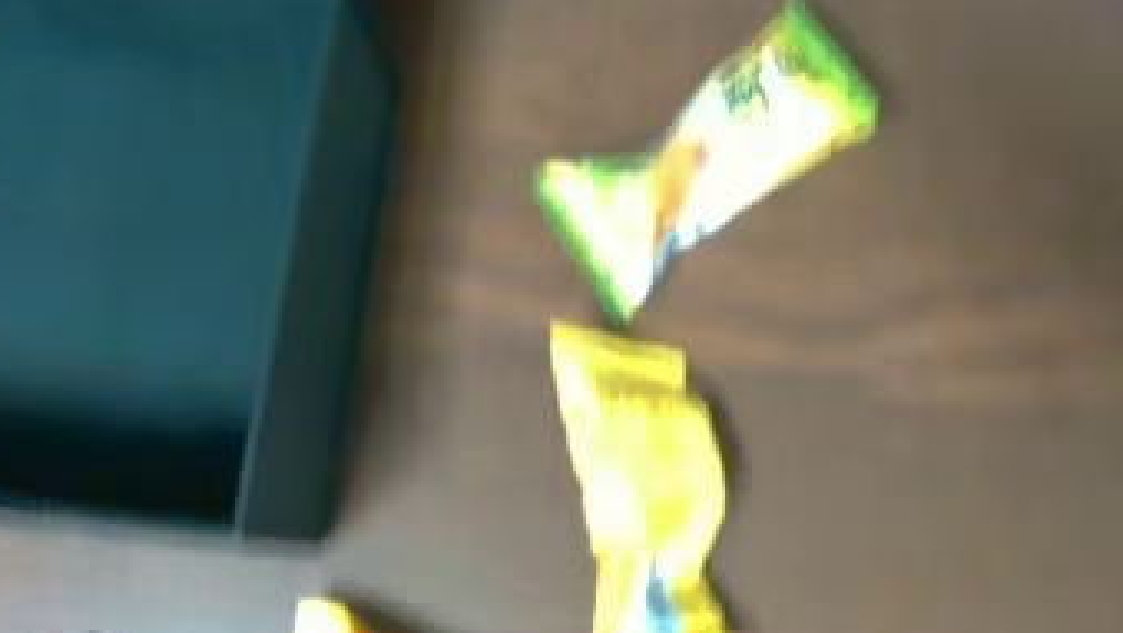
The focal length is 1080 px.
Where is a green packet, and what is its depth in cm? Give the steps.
Pixel: (783, 107)
Endpoints: (574, 250), (841, 47)
Span in pixels = √((841 - 574)² + (250 - 47)²) = 335 px
Physical span ≈ 12.2 cm
Depth = focal length · physical span / span in pixels = 1080 · 12.2 / 335 = 39.3 cm
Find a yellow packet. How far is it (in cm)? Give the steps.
Pixel: (641, 439)
Endpoints: (584, 501), (722, 483)
Span in pixels = √((722 - 584)² + (501 - 483)²) = 139 px
Physical span ≈ 4.7 cm
Depth = focal length · physical span / span in pixels = 1080 · 4.7 / 139 = 36.5 cm
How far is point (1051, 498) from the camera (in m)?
0.38
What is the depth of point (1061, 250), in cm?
40.0
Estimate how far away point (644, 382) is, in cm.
37.4
